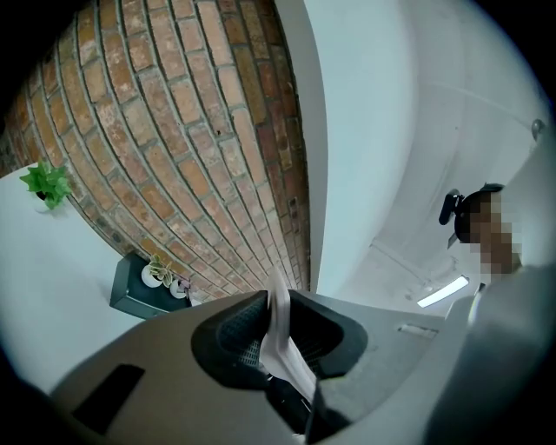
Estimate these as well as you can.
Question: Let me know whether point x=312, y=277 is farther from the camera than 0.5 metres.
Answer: Yes.

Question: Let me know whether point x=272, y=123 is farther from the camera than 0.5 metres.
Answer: No.

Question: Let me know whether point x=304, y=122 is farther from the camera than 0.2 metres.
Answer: Yes.

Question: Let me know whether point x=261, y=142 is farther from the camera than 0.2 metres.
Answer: Yes.

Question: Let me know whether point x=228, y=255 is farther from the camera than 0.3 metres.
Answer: Yes.

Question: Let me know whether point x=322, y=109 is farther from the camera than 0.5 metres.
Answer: No.

